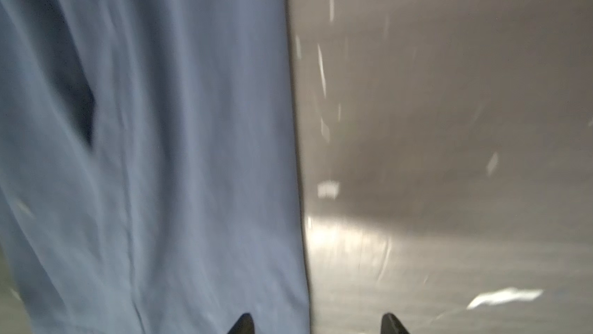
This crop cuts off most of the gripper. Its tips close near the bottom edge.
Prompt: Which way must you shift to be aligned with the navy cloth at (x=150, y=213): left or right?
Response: left

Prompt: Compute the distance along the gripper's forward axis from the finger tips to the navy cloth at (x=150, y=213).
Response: 6 cm

